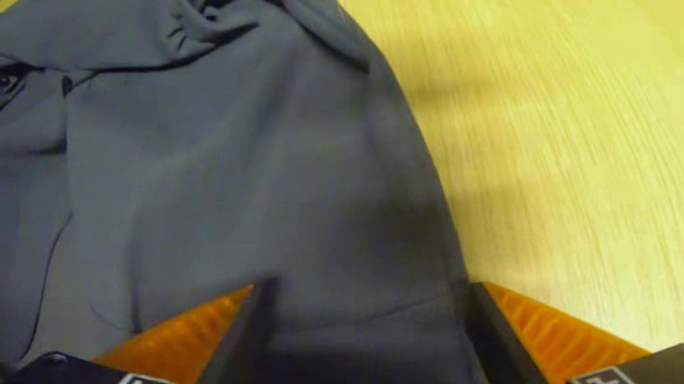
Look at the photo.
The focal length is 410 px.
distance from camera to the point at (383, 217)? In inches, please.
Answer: 6.7
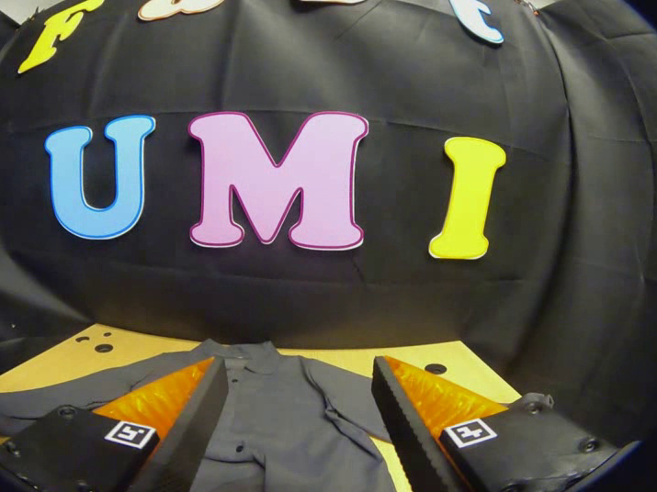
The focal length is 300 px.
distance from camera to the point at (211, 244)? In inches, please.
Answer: 22.8
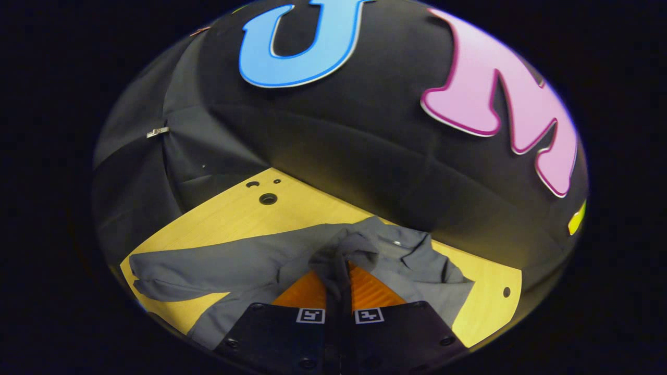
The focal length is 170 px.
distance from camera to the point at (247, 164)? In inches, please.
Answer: 22.7
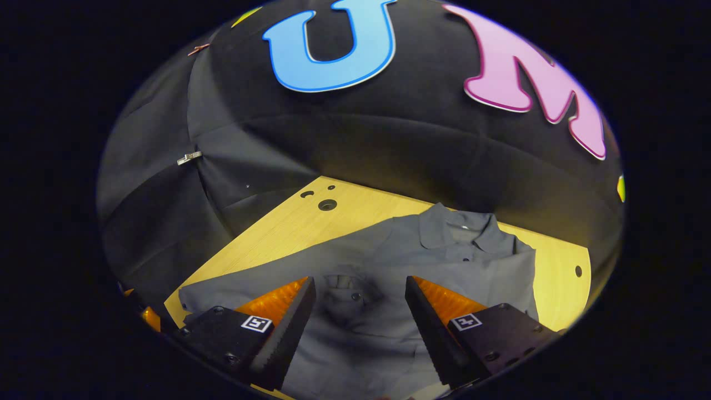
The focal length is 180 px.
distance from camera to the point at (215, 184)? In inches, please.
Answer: 23.3
